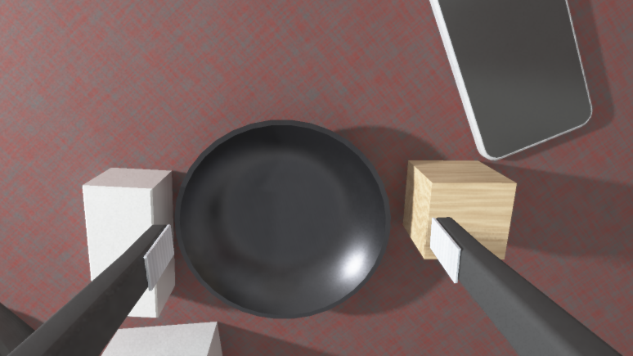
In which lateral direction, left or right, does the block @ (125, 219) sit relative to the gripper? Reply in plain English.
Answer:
Should be left.
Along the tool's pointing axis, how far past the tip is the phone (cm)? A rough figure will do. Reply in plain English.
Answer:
Approx. 9 centimeters.
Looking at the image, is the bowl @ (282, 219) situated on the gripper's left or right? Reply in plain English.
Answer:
Left, no doubt.
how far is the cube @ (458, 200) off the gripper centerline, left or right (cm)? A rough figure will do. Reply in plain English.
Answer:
Something like 8 centimeters right.
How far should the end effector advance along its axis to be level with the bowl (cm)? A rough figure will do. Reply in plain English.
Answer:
Roughly 9 centimeters ahead of the tips.
